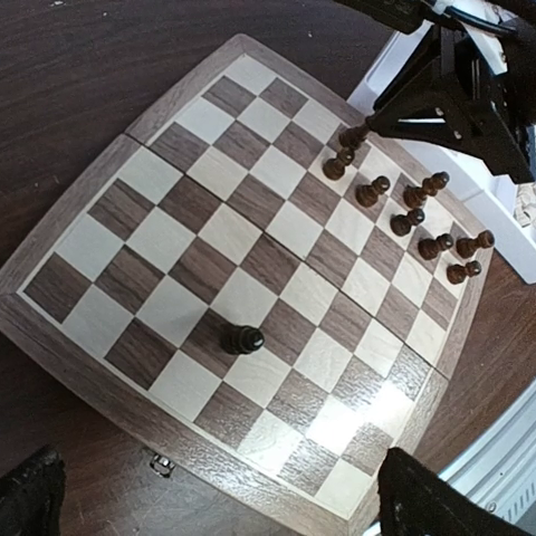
Compared with the fingertips, the pawn at (369, 194) sits off to the side by 99 millimetres to the right.
Compared with the fingertips, the board at (207, 223) sits off to the side by 10 millimetres to the left.
The remaining forward travel before the fingers are even with the pawn at (369, 194) is 181 millimetres.
